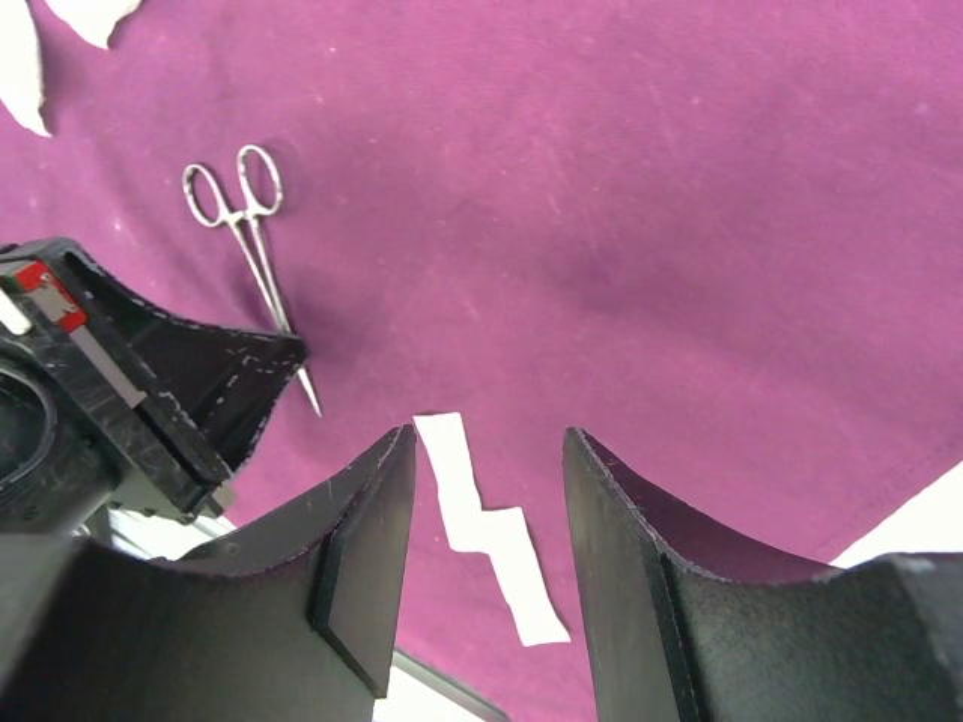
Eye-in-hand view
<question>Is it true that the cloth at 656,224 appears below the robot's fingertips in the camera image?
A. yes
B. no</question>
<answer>B. no</answer>
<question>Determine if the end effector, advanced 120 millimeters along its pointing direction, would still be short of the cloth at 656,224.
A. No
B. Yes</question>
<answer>A. No</answer>
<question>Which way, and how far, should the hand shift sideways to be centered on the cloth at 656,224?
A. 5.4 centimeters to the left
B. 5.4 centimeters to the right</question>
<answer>B. 5.4 centimeters to the right</answer>
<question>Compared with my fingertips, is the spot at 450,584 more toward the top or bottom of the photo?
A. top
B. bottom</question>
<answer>B. bottom</answer>
